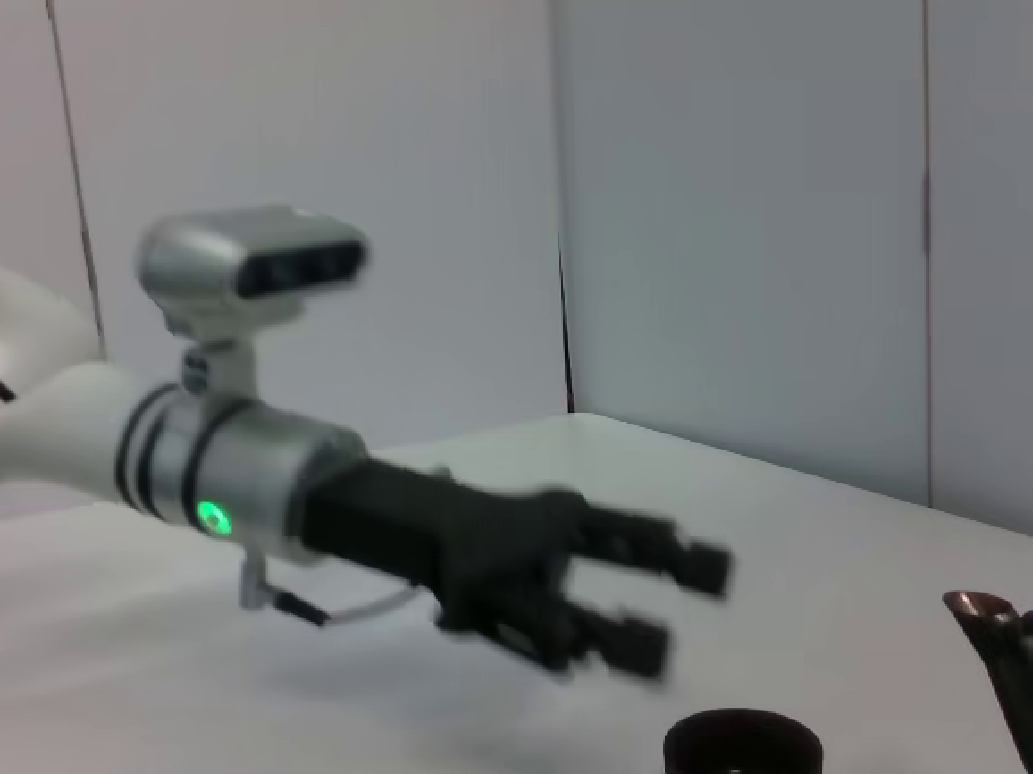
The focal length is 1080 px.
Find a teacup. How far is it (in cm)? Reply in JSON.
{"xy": [744, 764], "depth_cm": 37.0}
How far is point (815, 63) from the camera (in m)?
0.693
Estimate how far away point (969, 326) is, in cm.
63.1
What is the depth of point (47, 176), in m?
0.765
